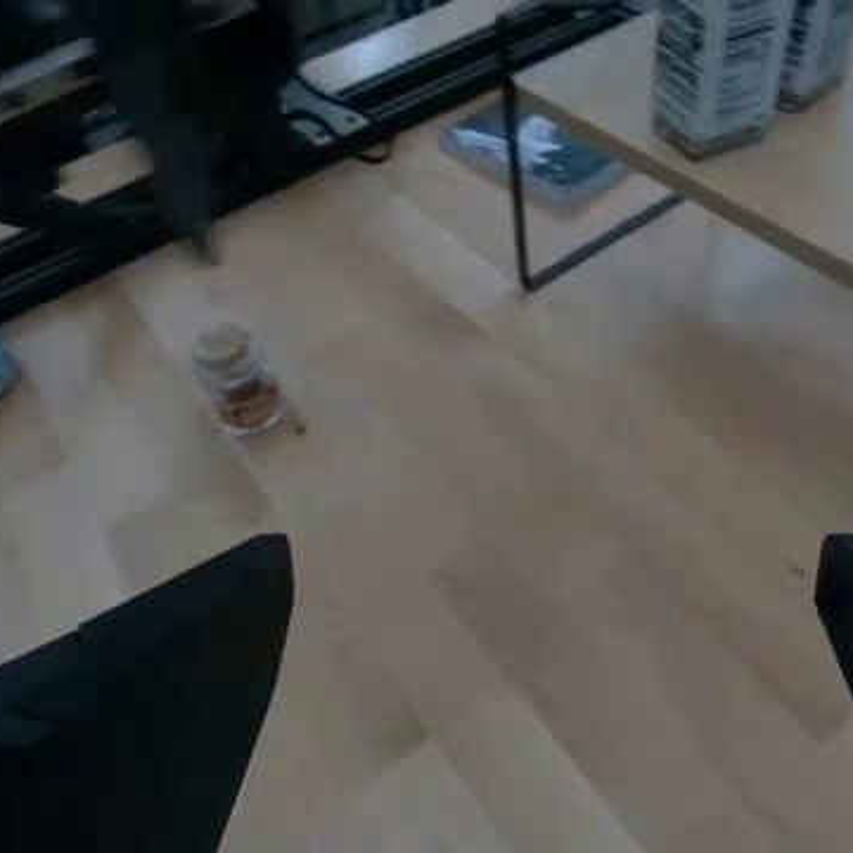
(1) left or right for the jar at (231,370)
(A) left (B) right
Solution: A
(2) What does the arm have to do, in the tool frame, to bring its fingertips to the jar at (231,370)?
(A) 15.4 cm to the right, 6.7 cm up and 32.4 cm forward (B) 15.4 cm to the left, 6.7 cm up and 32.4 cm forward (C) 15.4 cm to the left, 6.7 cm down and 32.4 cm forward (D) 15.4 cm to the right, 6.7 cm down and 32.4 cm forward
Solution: C
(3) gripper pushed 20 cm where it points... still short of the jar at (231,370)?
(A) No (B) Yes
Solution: B
